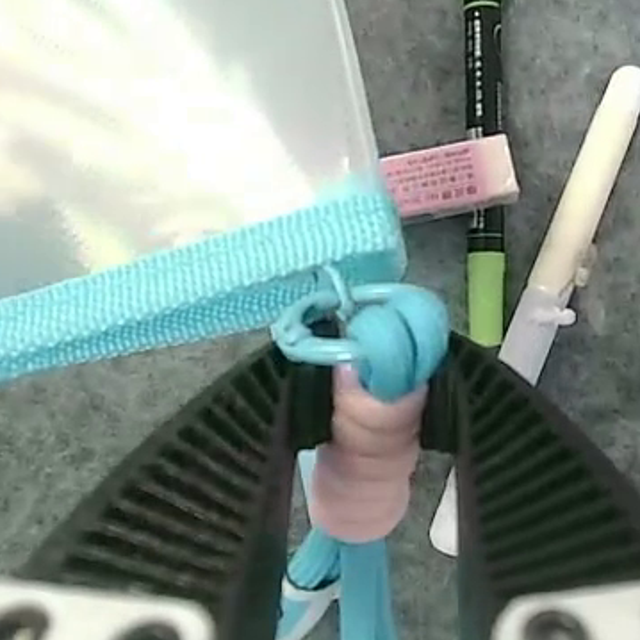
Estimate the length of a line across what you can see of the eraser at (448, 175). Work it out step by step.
True size ~ 1.8 cm
Edges: (442, 145), (456, 213)
Apparent size = sqrt((456 - 442)**2 + (213 - 145)**2) = 69 px
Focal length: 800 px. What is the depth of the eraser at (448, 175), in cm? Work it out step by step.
Depth = focal length * true size / apparent size = 800 * 1.8 / 69 = 20.9 cm
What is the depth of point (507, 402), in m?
0.109
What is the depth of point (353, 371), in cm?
11.7
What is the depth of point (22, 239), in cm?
19.5
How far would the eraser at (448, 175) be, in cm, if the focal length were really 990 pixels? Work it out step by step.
Depth = focal length * true size / apparent size = 990 * 1.8 / 69 = 25.8 cm
